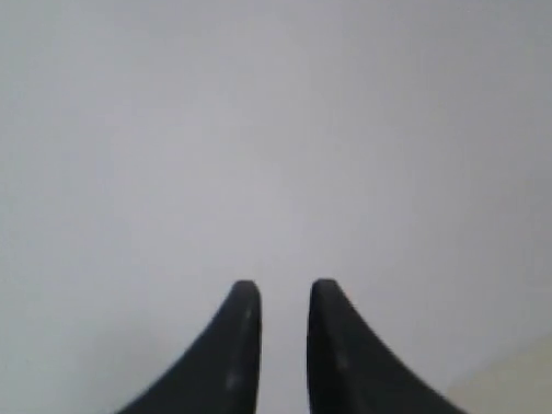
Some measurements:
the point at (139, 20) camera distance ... 33.9 centimetres.
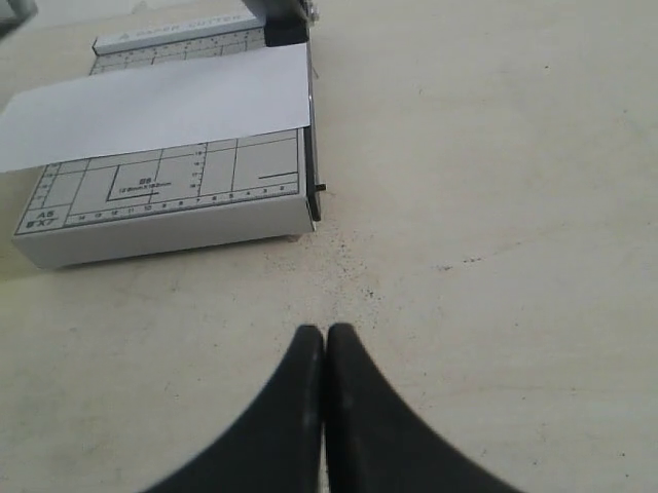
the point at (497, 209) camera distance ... 30.0 centimetres.
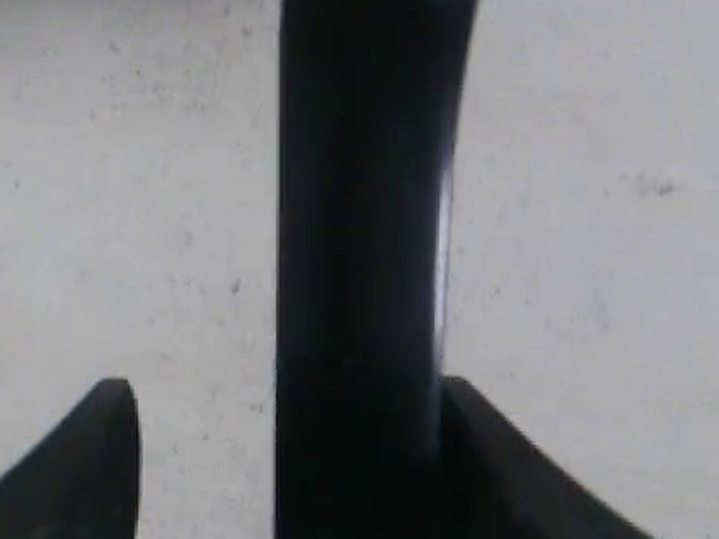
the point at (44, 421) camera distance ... 16.7 centimetres.
